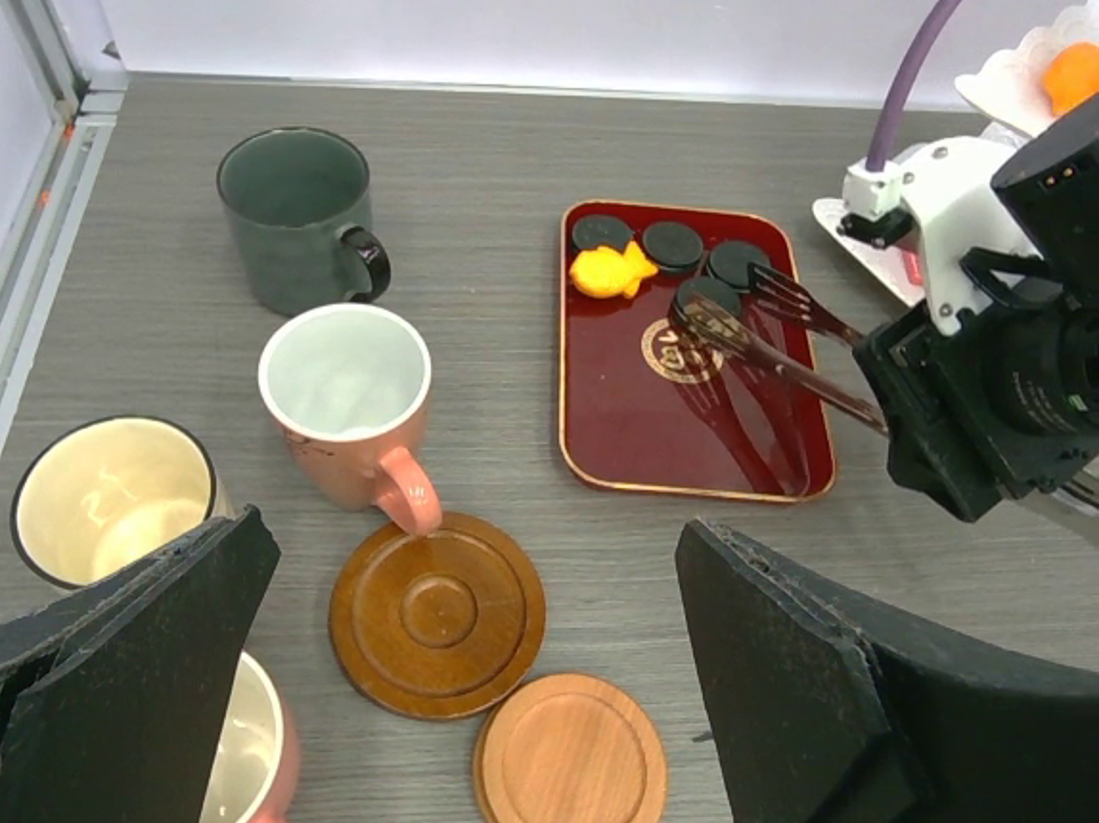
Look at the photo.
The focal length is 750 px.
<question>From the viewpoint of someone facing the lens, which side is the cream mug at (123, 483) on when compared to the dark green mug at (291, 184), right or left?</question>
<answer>Right.</answer>
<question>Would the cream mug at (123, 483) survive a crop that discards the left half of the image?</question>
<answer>No.</answer>
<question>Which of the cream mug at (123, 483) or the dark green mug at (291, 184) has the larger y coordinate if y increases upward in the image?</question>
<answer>The dark green mug.</answer>
